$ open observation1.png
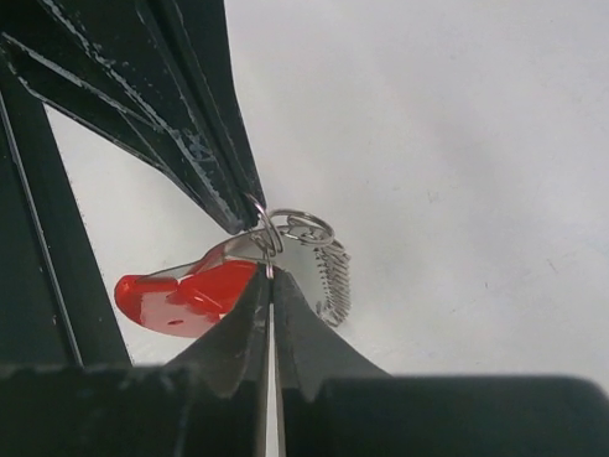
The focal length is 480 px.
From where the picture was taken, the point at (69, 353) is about 0.310 m away.
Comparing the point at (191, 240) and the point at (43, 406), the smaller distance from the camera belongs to the point at (43, 406).
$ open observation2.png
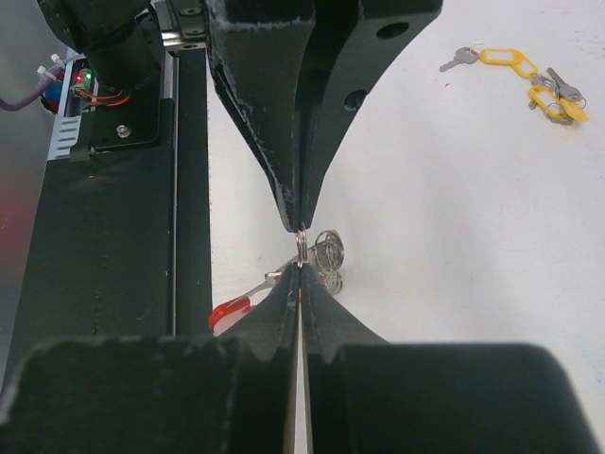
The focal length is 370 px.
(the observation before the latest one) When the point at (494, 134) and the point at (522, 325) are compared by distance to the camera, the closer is the point at (522, 325).
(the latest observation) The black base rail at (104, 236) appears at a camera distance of 0.339 m.
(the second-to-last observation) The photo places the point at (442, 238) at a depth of 0.324 m.
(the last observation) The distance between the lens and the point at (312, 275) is 0.132 m.
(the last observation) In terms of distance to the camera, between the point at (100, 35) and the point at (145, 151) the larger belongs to the point at (145, 151).
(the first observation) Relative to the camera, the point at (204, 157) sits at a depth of 0.121 m.
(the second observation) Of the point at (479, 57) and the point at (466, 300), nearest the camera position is the point at (466, 300).
